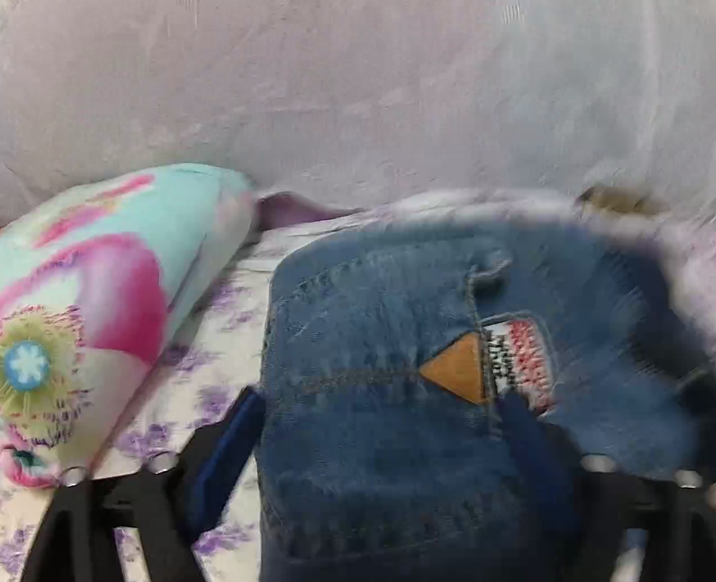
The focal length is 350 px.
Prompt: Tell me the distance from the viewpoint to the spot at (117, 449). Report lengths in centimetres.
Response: Approximately 18.4 centimetres.

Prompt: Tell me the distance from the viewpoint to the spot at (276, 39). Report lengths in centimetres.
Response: Approximately 35.9 centimetres.

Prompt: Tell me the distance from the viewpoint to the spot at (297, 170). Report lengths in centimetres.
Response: Approximately 45.9 centimetres.

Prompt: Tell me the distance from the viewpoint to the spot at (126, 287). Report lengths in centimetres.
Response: Approximately 22.7 centimetres.

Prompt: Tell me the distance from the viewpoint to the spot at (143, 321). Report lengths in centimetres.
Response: Approximately 23.5 centimetres.

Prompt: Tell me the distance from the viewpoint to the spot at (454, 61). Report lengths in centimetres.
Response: Approximately 35.3 centimetres.

